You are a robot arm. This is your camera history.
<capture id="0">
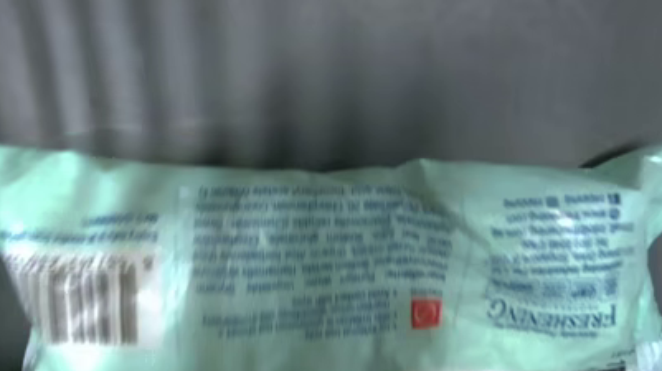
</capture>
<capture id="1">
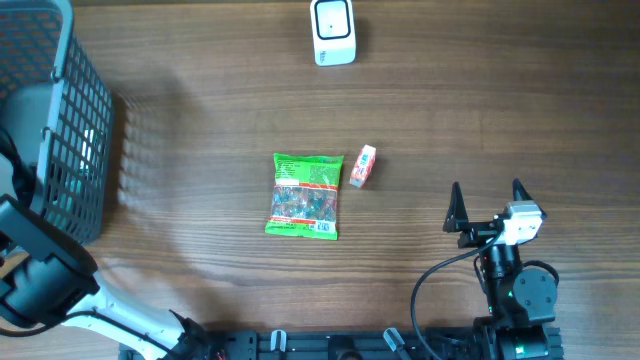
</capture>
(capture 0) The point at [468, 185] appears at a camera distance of 9.4 cm.
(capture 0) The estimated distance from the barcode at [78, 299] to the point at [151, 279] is 1.2 cm.
